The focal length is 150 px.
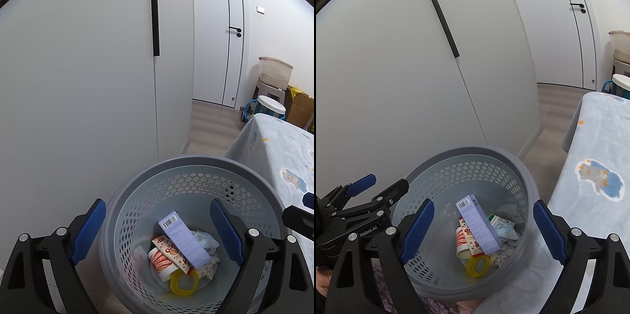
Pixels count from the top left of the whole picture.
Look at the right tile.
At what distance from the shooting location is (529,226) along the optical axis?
5.39 inches

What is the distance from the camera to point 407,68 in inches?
11.14

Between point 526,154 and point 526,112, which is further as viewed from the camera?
point 526,154

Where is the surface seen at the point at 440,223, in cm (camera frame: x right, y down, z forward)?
(-8.9, 17.3, 35.8)

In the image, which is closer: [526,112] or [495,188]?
[495,188]

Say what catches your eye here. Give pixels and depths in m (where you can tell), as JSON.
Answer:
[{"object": "red-striped paper cup", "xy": [462, 242], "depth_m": 0.340}, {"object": "lilac box", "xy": [478, 226], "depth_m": 0.320}, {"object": "yellow ring", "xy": [478, 266]}, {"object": "light blue patterned cloth", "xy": [624, 174]}]

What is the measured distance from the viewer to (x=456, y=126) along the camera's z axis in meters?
0.445

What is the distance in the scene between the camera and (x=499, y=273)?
0.364ft

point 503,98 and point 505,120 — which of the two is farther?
point 505,120

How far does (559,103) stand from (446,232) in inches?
53.22

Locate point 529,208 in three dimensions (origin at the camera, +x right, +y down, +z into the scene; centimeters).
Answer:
(6.3, 5.8, 15.2)

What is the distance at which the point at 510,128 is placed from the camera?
26.12 inches

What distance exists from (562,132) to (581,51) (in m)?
1.031

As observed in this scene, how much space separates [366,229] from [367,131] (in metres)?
0.255

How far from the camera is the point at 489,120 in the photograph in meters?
0.547

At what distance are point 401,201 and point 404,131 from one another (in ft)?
0.548

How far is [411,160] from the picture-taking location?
0.368 meters

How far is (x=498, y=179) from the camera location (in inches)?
11.44
